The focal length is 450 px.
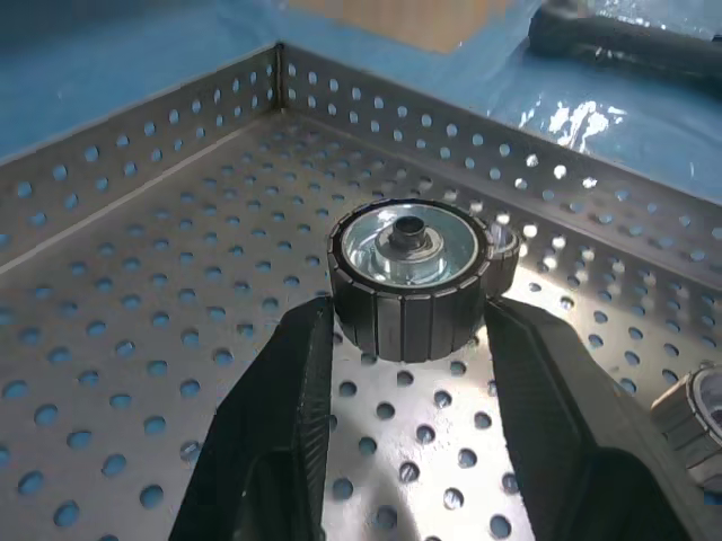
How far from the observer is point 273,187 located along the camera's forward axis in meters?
0.214

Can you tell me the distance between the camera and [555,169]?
0.705 ft

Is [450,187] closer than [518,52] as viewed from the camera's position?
Yes

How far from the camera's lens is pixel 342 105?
0.803ft

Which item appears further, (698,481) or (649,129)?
(649,129)

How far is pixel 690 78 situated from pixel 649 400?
0.379 meters

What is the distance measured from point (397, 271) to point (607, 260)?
6.06 inches

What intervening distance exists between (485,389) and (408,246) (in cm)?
8.0

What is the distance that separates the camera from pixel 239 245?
0.186 m

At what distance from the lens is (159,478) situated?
0.406ft

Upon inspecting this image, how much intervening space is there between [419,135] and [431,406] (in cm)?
14.7

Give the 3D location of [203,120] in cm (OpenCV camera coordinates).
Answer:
(-7.6, -7.7, 21.7)

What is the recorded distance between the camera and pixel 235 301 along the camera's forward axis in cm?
16.7

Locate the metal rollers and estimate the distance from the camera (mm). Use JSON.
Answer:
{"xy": [408, 276], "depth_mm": 98}

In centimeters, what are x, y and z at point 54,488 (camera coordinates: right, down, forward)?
(-8.2, 5.8, 11.9)

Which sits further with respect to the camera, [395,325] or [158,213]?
[158,213]

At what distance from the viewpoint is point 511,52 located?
0.384m

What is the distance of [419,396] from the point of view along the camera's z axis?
150 mm
